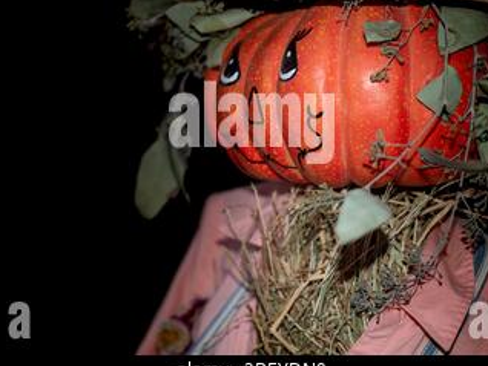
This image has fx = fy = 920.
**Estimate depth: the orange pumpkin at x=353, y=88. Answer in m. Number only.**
0.851

